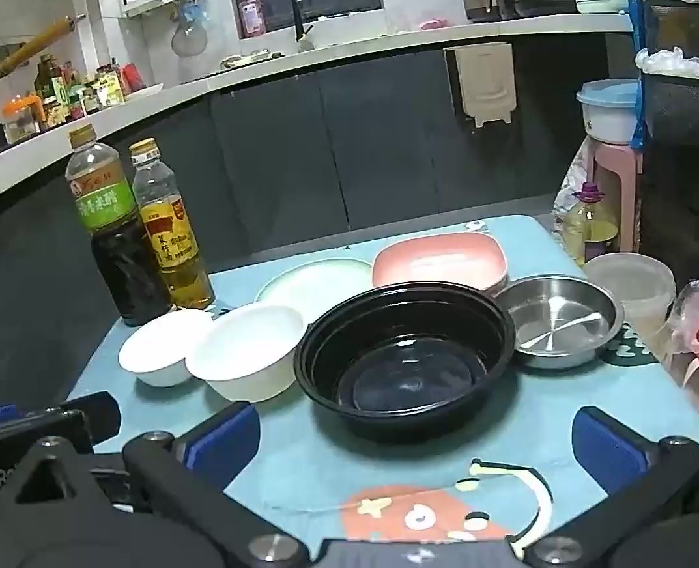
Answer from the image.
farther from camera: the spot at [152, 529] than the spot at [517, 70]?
no
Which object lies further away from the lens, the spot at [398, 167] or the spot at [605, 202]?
spot at [398, 167]
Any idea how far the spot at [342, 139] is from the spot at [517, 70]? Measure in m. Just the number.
0.64
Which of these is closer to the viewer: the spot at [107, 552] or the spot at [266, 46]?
spot at [107, 552]
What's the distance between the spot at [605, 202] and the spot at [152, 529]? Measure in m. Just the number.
1.27
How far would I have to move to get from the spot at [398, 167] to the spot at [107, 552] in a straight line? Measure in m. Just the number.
1.65
